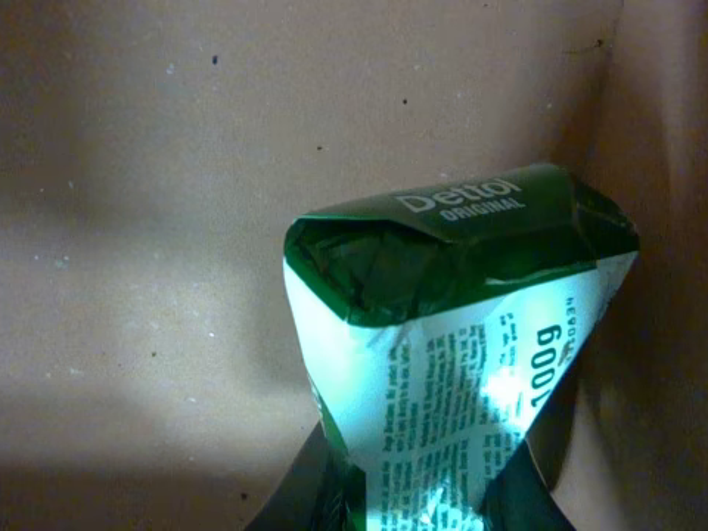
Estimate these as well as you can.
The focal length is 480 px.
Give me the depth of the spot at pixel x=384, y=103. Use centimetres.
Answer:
10.7
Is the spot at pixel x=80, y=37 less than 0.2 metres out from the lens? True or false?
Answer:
True.
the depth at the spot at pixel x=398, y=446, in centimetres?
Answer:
6.0
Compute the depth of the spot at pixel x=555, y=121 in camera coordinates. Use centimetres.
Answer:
10.7
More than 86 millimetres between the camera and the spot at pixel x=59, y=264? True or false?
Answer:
True.
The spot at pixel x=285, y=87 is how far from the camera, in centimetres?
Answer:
10.6
